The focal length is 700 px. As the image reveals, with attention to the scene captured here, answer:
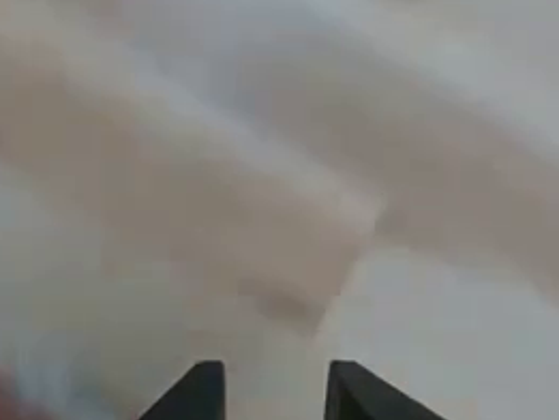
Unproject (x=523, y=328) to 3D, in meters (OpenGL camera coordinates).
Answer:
(0.056, -0.028, -0.165)

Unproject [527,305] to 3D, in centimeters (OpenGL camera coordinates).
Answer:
(5.7, -2.2, -16.5)

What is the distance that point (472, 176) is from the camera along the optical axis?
16.6 cm

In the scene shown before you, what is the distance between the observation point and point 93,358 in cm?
16.5

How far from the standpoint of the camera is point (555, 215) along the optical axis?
0.17 metres

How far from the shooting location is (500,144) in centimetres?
16.6

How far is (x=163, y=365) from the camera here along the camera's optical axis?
0.536 feet

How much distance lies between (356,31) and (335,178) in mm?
34

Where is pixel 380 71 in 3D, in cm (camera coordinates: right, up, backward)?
(2.2, 3.1, -16.7)

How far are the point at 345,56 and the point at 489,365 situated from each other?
7.9 cm

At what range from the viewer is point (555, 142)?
167mm

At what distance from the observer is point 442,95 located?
16.7 centimetres

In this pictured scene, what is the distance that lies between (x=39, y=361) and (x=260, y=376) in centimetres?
5.5

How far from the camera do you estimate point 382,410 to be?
8.5 cm

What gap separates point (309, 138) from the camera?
166 mm
